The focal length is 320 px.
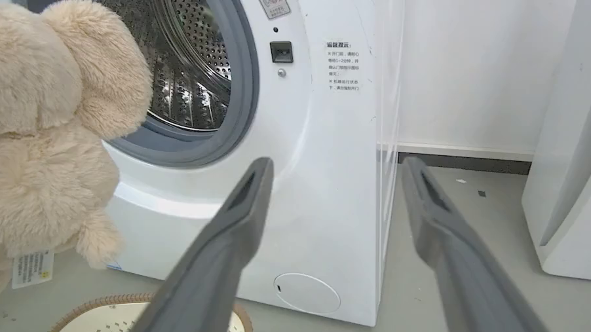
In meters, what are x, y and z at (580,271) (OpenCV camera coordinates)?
(0.520, 0.196, 0.535)

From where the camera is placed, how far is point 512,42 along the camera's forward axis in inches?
25.02

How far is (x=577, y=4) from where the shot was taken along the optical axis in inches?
17.15

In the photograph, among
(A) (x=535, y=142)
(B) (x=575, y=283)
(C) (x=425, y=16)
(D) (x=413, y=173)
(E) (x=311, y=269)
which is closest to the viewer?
(D) (x=413, y=173)

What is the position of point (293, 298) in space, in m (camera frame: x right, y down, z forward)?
(-0.003, 0.225, 0.562)

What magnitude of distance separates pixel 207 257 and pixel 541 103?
2.844ft

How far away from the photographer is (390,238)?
0.719 m

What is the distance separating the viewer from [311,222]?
432 millimetres

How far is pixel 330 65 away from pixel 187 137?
0.325 metres

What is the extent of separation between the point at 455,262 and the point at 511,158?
89.4 centimetres

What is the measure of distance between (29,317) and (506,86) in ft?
3.734

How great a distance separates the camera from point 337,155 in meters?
0.353

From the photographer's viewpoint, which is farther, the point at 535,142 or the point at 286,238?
the point at 535,142

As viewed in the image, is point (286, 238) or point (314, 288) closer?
point (286, 238)

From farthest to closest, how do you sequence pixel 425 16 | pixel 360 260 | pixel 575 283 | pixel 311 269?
pixel 425 16, pixel 575 283, pixel 311 269, pixel 360 260

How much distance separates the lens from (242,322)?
1.465ft

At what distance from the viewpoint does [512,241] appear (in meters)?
0.656

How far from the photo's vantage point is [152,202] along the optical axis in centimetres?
54.3

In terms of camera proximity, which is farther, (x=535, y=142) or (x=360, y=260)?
(x=535, y=142)

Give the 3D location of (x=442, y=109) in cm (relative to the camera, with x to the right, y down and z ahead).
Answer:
(37.6, -14.6, 78.4)

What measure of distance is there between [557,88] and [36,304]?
1115mm

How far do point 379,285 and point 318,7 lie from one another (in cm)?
43.2

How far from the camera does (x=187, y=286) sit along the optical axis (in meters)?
0.069
